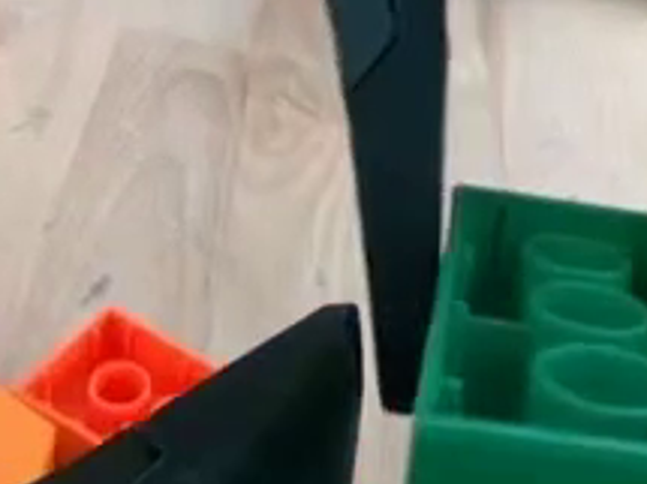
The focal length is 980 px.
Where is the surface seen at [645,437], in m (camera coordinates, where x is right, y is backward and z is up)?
(0.025, -0.074, -0.015)

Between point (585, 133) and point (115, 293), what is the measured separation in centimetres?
19.5

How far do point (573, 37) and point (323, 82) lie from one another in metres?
0.13

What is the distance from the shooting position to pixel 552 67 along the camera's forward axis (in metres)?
0.40

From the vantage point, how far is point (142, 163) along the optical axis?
12.31 inches

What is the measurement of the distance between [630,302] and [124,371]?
0.512 ft

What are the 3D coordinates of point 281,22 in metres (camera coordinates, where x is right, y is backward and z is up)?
(-0.015, -0.384, 0.086)

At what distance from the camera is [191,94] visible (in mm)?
341

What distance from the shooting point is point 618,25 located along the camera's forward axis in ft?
1.46

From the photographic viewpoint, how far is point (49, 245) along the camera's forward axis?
0.28 m

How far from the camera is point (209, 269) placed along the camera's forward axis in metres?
0.29

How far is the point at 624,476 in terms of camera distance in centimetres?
6.7

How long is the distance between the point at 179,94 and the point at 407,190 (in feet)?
0.79

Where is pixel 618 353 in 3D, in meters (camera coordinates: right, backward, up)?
(0.026, -0.085, -0.010)

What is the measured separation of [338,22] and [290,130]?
0.23 meters

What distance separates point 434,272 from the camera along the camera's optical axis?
0.11 metres

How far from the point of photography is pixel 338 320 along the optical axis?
10.2 cm

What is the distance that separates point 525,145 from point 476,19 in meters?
0.09
